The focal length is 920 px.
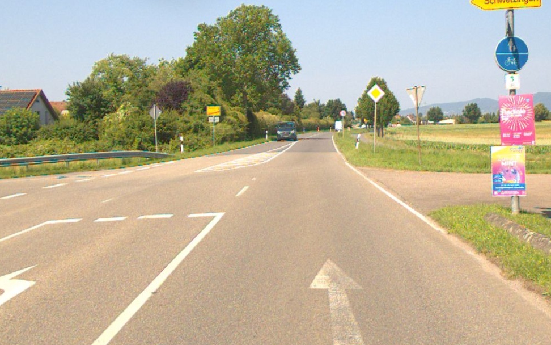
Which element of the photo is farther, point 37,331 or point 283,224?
point 283,224

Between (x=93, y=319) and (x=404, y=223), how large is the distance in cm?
724

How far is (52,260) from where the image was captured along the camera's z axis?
11105 mm

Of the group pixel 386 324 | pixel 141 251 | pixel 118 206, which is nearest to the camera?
pixel 386 324

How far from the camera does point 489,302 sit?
767cm

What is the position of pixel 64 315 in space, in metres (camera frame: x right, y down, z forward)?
(-1.69, 1.09, 7.57)

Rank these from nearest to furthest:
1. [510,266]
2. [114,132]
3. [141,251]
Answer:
[510,266]
[141,251]
[114,132]

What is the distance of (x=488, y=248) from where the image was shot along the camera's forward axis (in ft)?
34.5

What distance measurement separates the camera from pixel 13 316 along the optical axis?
7.70 m

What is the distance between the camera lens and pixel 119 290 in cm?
858

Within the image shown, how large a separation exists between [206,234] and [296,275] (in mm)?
3747

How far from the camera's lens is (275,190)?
21.1 m

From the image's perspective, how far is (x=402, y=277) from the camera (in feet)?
29.3

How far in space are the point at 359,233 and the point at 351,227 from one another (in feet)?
2.57

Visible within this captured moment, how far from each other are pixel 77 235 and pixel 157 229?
3.78 ft

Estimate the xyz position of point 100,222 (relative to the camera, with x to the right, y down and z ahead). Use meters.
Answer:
(-2.86, 0.77, 15.30)

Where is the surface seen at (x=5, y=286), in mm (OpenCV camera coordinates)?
(-2633, 1055, 9214)

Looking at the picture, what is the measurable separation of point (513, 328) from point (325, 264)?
343 centimetres

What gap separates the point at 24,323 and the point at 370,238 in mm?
5720

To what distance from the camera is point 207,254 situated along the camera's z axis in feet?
35.7

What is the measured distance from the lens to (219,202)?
18.1 m

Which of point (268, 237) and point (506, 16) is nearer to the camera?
point (268, 237)

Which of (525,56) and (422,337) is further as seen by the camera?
(525,56)
